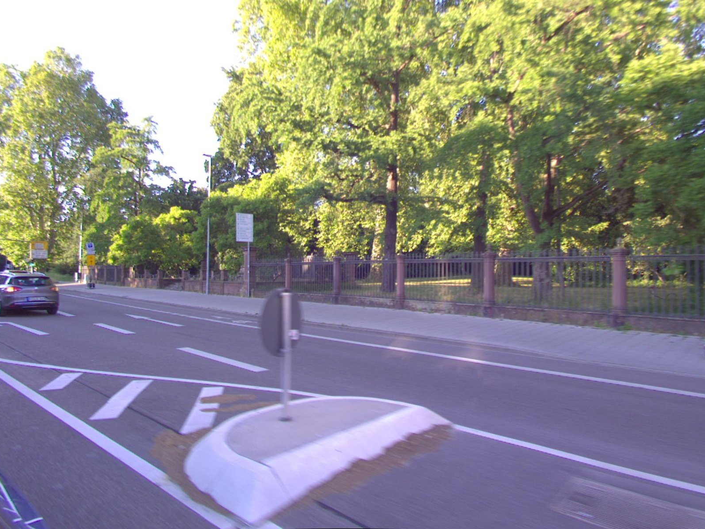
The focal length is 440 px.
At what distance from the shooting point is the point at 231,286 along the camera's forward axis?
26114 millimetres

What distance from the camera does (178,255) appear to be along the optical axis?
38.5m

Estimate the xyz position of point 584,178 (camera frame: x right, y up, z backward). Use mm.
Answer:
(8251, 2955, -15736)

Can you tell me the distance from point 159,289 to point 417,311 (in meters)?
25.6

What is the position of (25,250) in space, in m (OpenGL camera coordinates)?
(-42.35, 1.75, -56.36)

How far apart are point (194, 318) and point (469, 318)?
9.44m

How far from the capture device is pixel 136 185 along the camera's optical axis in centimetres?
4617

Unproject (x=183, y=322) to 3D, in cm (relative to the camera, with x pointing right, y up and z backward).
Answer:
(-543, -182, -1403)

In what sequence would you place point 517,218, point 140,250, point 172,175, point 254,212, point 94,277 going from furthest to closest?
point 172,175 > point 94,277 > point 140,250 > point 517,218 > point 254,212

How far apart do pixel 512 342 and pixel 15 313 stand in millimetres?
15170

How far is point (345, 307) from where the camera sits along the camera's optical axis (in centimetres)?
1802

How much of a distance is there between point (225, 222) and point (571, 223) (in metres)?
19.5

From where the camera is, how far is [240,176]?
166 feet

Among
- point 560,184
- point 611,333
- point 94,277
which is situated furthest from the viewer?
point 94,277

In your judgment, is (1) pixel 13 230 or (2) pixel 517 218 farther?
(1) pixel 13 230

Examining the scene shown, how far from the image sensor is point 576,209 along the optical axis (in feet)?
54.2

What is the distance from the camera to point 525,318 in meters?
13.1

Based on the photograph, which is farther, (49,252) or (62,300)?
(49,252)

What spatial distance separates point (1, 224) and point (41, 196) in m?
9.12

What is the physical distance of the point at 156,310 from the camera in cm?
1906

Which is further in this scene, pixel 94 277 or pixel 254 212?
pixel 94 277

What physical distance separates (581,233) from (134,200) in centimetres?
4684

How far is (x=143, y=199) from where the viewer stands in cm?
4638
